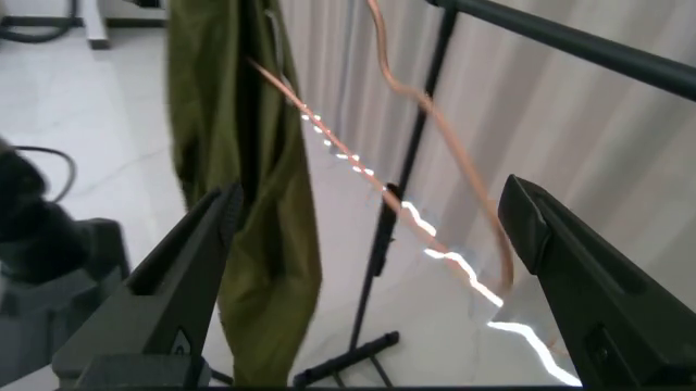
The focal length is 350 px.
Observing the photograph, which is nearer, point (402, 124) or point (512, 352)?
point (512, 352)

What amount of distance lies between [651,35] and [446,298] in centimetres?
104.6

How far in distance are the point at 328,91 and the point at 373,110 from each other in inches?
16.87

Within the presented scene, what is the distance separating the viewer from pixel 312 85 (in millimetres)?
2261

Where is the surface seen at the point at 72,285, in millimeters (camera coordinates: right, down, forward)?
(-340, 114, 427)

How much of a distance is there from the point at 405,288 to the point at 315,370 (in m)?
0.50

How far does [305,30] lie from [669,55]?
1.81m

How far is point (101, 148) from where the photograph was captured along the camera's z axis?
1890 mm

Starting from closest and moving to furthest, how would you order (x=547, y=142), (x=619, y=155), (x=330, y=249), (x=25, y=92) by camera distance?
(x=619, y=155) → (x=547, y=142) → (x=330, y=249) → (x=25, y=92)

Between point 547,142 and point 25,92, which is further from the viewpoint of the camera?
point 25,92

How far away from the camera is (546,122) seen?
1102mm

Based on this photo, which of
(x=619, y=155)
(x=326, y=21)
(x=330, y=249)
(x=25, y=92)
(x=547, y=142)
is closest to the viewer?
(x=619, y=155)

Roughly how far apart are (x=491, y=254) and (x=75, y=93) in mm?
2712

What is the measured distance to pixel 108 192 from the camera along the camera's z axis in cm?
164.0

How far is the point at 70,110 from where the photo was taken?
7.076 feet

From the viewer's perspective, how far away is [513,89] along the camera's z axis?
3.779 ft

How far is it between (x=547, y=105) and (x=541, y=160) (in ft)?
0.56

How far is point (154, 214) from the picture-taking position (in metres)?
1.56

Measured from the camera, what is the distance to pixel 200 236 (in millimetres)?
129

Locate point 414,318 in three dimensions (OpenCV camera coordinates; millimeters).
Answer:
(255, 477, 1330)

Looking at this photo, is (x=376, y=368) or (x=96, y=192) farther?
(x=96, y=192)

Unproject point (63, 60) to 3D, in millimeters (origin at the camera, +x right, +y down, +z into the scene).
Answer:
(-2207, -1031, 2690)

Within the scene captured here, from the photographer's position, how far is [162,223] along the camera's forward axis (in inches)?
60.25
